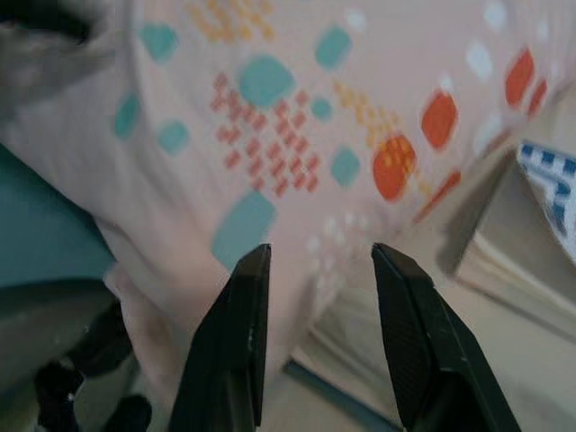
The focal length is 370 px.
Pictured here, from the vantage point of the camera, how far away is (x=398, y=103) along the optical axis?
202mm

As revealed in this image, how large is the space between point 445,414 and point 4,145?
0.963 ft

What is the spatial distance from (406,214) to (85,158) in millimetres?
196

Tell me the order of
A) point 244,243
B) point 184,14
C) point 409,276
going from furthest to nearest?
point 184,14 > point 244,243 > point 409,276

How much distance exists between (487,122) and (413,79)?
0.059 metres

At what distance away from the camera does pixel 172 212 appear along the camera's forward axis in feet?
0.639

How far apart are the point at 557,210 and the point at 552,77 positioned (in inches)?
3.51

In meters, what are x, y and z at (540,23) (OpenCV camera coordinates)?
(0.161, -0.119, 0.232)

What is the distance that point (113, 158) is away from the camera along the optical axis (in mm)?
218

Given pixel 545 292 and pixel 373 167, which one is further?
pixel 545 292

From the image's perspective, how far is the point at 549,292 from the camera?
0.749 ft

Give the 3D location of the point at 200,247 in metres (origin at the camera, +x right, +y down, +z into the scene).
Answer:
(-0.045, 0.020, 0.188)

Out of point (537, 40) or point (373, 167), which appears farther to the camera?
point (537, 40)

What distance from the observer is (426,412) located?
0.248 ft

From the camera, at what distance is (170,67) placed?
0.204 metres

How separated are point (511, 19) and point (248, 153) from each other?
18.9cm

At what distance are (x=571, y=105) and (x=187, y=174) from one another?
0.345 metres

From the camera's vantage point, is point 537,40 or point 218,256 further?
point 537,40

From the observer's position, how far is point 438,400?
0.072 meters

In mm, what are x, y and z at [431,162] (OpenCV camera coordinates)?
(84, -28, 212)

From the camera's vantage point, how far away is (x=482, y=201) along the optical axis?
276 millimetres

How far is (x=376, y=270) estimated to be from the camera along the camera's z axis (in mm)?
109

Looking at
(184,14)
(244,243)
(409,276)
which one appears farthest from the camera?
(184,14)
